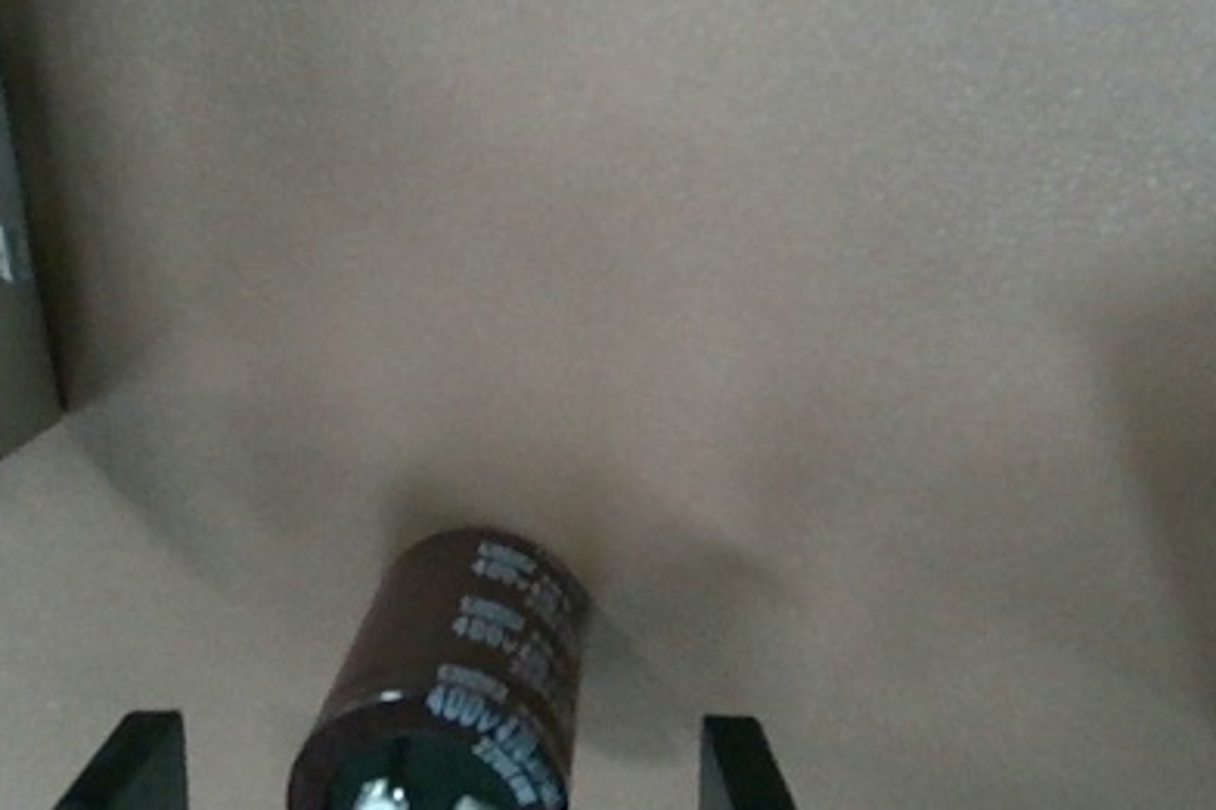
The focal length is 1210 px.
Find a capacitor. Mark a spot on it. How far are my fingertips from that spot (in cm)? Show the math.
Where the fingertips would meet: at (440, 809), depth ≈ 16.4 cm
Capacitor: at (445, 730), depth ≈ 12.0 cm
Forward = object depth - fingertip depth = 12.0 - 16.4 = -4.4 cm
Right of the fingertips ≈ 0.3 cm
Down from the fingertips ≈ -2.5 cm
Distance = sqrt(forward^2 + right^2 + down^2) = sqrt((-4.4)^2 + 0.3^2 + (-2.5)^2) = 5.1 cm
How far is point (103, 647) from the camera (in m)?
0.174
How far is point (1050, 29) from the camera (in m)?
0.141
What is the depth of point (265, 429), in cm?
16.3
